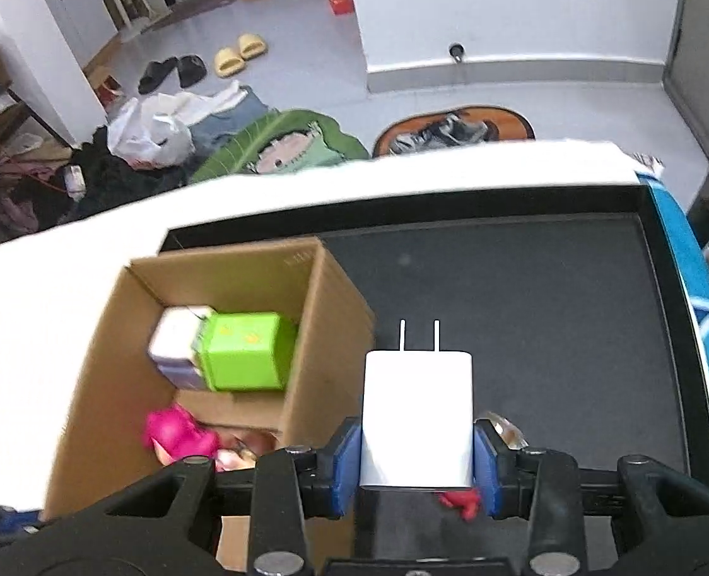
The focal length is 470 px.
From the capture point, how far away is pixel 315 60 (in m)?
1.572

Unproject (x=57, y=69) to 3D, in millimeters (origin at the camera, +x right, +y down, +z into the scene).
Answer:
(-1154, -828, 1378)

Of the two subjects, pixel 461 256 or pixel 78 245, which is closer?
pixel 461 256

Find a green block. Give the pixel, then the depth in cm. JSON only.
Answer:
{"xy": [243, 352], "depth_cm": 28.4}

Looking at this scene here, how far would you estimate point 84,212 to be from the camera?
3.985 feet

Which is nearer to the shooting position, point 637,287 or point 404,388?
point 404,388

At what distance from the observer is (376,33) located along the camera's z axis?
4.010 feet

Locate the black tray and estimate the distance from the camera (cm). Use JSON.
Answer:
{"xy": [532, 310], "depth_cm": 30.8}

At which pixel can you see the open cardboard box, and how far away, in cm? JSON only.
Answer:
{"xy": [316, 354], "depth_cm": 23.0}

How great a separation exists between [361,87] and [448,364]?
141.9 cm

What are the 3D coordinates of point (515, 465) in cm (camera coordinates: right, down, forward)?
(3.5, 3.9, 9.4)

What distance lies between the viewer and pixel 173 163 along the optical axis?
50.41 inches

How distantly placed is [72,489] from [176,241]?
261 mm

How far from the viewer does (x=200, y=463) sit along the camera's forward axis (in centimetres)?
9.0

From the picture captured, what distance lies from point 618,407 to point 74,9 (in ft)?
9.900

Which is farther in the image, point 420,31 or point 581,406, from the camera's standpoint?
point 420,31

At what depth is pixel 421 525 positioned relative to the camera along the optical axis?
249 mm

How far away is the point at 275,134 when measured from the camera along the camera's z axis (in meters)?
1.332

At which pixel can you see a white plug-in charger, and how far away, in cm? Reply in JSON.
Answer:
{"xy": [417, 417], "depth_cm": 13.3}

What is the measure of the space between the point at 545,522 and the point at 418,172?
383 mm

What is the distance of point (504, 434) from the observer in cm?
24.9
